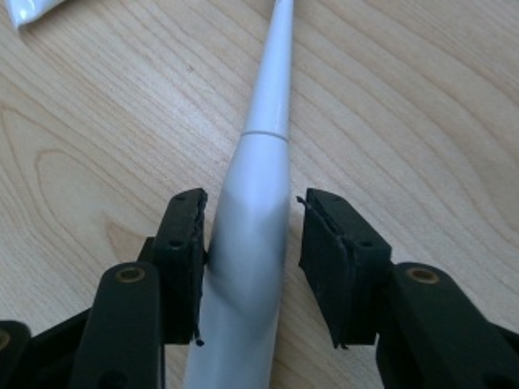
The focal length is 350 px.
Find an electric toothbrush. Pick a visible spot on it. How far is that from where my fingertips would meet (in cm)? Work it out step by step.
Where the fingertips would meet: at (252, 214), depth ≈ 11.2 cm
Electric toothbrush: at (250, 243), depth ≈ 8.9 cm
Forward = object depth − fingertip depth = 8.9 − 11.2 = -2.3 cm
Right of the fingertips ≈ -0.2 cm
Down from the fingertips ≈ 0.6 cm
Straight-line distance = √(forward² + right² + down²) = √((-2.3)² + (-0.2)² + 0.6²) = 2.4 cm
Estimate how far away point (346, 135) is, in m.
0.128
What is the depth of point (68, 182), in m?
0.135
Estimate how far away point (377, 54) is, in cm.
13.2
